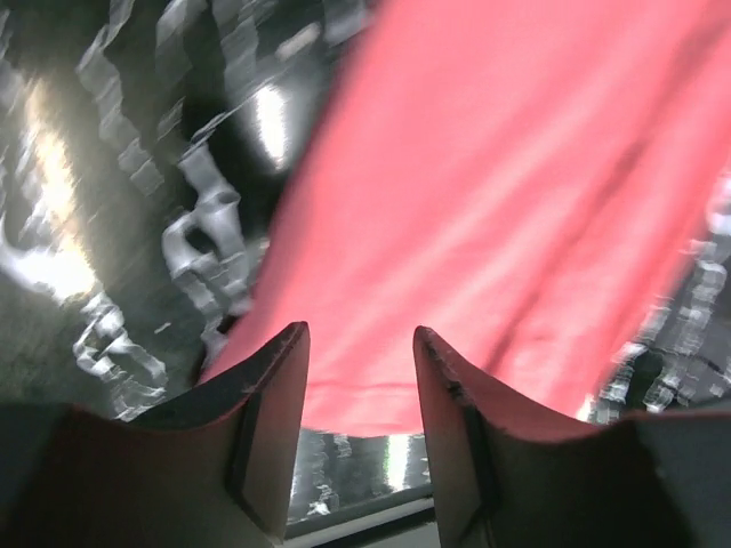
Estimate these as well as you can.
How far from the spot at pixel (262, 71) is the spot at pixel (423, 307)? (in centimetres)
About 13.2cm.
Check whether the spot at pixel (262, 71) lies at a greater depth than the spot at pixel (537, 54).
No.
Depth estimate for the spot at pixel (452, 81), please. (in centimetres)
About 18.4cm.
